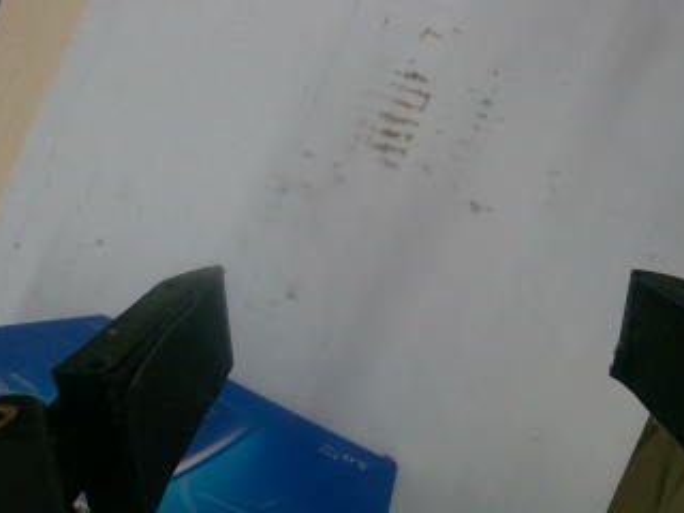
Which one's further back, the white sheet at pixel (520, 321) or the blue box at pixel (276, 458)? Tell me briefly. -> The white sheet lies farther out.
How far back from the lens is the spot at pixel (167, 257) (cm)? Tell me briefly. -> Looks like 35.3 cm.
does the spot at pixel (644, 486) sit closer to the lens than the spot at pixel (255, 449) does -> no
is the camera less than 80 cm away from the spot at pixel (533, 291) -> yes
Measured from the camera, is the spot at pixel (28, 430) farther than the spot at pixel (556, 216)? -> no
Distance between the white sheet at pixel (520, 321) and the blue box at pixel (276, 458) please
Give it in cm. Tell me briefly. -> That's roughly 17.9 cm.
